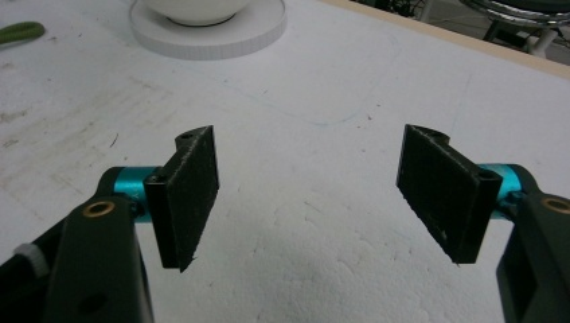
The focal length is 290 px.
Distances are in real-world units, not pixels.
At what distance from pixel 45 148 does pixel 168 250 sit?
18.3cm

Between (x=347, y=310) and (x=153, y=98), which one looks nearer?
(x=347, y=310)

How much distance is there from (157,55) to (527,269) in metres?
0.301

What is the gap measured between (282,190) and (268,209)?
0.053 ft

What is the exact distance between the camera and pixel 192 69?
0.864ft

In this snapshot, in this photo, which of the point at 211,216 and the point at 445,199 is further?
the point at 211,216

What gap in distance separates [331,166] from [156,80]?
0.554 feet

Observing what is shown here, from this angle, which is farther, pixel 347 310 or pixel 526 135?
pixel 526 135

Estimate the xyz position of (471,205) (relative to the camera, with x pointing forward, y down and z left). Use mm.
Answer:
(76, 12, -49)

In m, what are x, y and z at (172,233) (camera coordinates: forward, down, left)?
(0.076, 0.019, 0.029)

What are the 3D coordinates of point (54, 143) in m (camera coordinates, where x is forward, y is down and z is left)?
(0.202, -0.012, 0.160)

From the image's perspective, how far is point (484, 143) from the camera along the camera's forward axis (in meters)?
0.216

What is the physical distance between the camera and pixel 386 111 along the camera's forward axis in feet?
0.773

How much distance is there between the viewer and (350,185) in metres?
0.188

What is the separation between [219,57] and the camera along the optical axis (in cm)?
27.3

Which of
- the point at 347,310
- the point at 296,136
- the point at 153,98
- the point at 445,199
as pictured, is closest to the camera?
the point at 445,199

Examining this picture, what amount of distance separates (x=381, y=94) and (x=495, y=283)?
6.18 inches

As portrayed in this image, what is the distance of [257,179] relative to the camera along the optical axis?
0.188 m

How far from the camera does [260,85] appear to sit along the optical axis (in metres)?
0.251

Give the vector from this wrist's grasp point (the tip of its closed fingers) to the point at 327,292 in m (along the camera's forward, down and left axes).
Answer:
(0.033, 0.059, -0.013)

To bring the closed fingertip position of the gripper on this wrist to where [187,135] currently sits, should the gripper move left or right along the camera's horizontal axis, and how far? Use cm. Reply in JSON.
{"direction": "left", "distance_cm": 4.2}

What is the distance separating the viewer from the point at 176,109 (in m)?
0.229

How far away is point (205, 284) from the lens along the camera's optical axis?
0.146 m

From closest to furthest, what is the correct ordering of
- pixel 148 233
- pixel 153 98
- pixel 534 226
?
pixel 534 226
pixel 148 233
pixel 153 98

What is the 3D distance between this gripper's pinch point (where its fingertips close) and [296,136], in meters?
0.105

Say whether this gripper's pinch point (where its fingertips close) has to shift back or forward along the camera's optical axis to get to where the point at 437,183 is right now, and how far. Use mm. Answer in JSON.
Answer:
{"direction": "back", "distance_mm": 23}

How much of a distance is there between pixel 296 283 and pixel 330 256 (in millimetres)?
23
